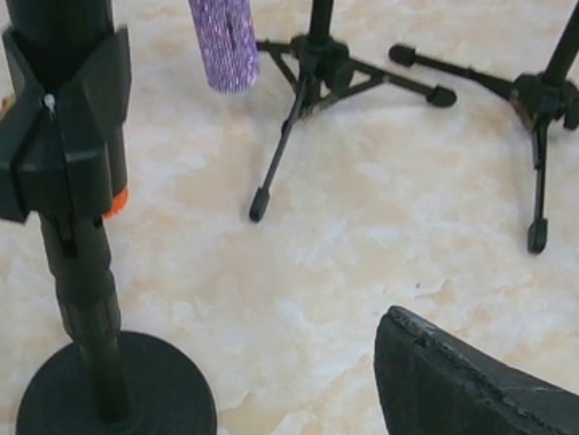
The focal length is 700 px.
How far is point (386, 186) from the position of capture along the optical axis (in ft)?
1.677

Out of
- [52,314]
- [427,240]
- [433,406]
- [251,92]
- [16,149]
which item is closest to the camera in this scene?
[433,406]

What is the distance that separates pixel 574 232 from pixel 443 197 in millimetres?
86

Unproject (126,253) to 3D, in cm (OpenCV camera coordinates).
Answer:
(-10.9, 2.4, 45.1)

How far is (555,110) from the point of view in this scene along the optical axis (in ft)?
1.726

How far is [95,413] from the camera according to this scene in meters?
0.351

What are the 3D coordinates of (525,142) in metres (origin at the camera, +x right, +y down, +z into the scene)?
(0.170, -0.055, 0.551)

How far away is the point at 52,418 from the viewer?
353mm

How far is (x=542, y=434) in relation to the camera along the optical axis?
8.8 centimetres

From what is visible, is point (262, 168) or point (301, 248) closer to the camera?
point (301, 248)

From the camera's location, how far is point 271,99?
56.1cm

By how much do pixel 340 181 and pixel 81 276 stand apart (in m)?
0.288

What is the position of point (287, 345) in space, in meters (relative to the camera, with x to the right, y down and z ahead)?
(-0.003, 0.076, 0.419)

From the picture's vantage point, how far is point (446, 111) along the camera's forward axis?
22.29 inches

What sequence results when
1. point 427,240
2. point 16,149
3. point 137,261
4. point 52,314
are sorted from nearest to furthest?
point 16,149 → point 52,314 → point 137,261 → point 427,240

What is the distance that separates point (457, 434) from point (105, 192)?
0.424 ft

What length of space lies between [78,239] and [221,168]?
27.9 centimetres

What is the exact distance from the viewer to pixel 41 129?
7.97 inches

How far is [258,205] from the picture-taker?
47.1 centimetres

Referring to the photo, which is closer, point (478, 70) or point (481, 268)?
point (481, 268)

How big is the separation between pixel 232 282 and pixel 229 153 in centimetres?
11.5

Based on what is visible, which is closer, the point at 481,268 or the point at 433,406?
the point at 433,406

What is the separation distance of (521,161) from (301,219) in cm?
17.1
